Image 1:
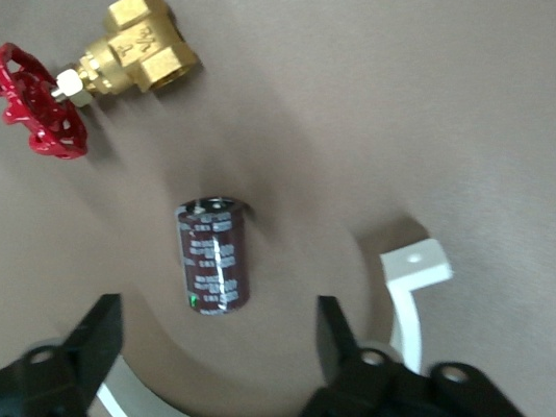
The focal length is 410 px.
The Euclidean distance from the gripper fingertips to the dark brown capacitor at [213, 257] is 2.7 centimeters.
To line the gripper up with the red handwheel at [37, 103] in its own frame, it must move 8.9 centimeters up.
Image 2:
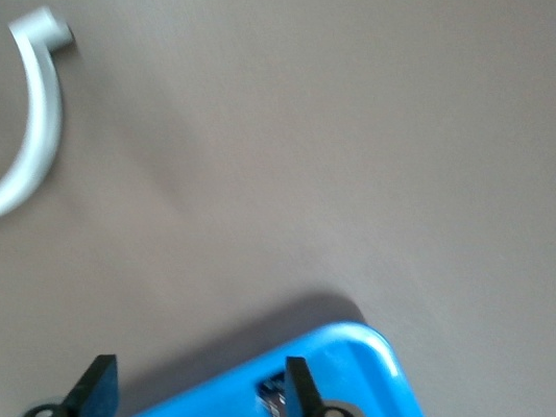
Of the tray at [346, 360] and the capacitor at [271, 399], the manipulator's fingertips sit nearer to the capacitor.
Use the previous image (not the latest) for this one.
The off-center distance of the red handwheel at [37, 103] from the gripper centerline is 7.0 centimeters to the left.
